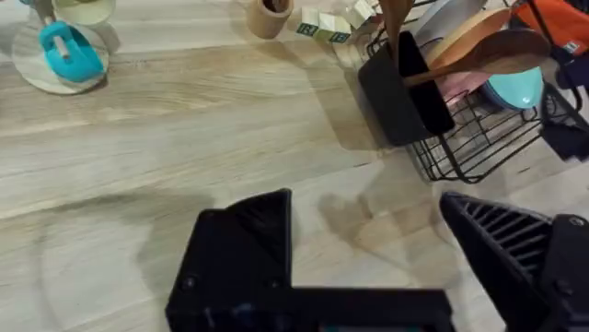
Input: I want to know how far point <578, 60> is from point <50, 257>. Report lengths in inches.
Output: ~43.1 in
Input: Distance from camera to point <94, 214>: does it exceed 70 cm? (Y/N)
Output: N
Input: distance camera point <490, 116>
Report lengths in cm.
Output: ~70.3 cm
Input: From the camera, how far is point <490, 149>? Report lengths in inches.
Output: ~27.0 in
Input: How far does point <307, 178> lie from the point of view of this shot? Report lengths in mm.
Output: ~520 mm
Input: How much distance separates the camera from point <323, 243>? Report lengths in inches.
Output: ~20.1 in
